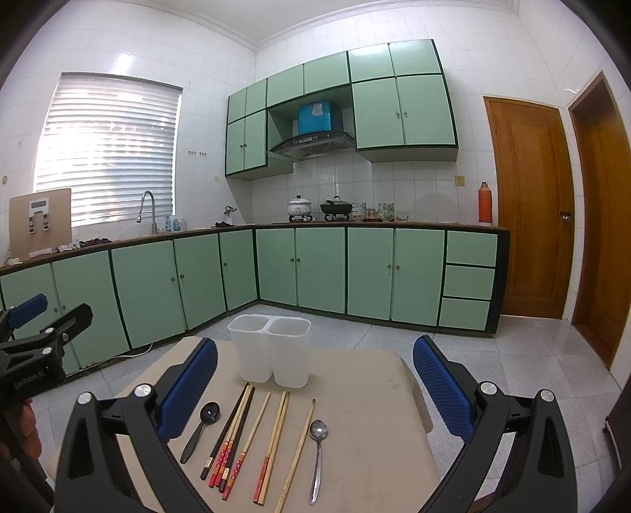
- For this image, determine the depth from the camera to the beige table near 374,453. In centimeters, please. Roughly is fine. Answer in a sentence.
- The beige table near 374,453 lies at roughly 26 centimeters from the camera.
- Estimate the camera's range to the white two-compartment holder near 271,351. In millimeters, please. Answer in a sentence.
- The range from the camera to the white two-compartment holder near 271,351 is 416 millimeters.
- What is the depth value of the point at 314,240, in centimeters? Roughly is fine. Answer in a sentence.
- Seen from the camera, the point at 314,240 lies at a depth of 195 centimeters.
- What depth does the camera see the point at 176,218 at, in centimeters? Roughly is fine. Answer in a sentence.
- The point at 176,218 is at a depth of 199 centimeters.
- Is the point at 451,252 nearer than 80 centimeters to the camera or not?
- no
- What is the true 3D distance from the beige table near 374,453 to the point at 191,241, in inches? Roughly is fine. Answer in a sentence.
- The distance of the beige table near 374,453 from the point at 191,241 is about 70 inches.
